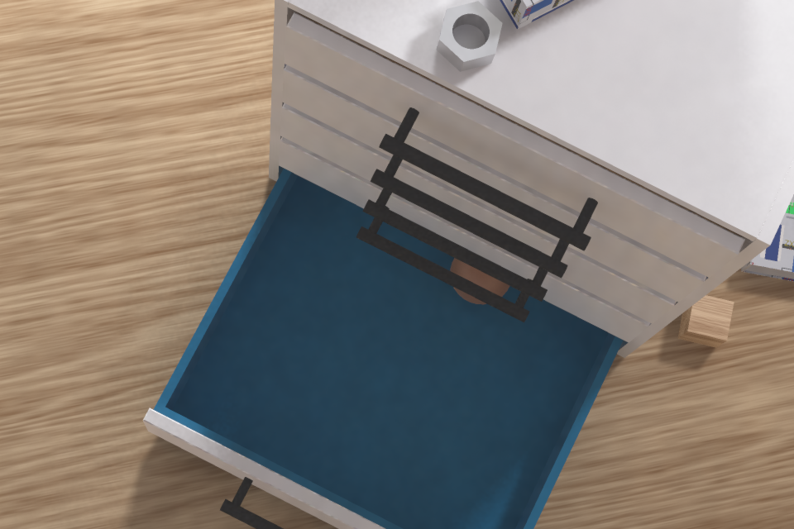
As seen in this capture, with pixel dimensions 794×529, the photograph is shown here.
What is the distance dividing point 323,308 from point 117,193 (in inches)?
8.68

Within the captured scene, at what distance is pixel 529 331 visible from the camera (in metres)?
1.58

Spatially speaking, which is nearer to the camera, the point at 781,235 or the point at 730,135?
the point at 730,135

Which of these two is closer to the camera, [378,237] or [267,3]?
[378,237]

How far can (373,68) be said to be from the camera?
1.17 m

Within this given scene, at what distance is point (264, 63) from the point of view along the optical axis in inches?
64.31

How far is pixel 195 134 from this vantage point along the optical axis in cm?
161.3

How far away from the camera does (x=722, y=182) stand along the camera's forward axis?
1.16 m

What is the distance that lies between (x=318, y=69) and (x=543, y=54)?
0.16m

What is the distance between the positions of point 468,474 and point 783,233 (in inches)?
14.63

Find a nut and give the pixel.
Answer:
(477, 20)

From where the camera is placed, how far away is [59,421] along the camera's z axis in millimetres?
1545

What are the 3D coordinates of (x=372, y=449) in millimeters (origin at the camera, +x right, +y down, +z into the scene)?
(-22, 167, 1550)

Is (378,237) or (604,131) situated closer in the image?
(604,131)

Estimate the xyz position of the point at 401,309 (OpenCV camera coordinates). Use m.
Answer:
(0.004, 0.041, 1.579)

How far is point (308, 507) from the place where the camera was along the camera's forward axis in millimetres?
1486

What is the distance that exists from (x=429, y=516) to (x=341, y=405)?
0.416 ft

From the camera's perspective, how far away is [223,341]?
156.0cm
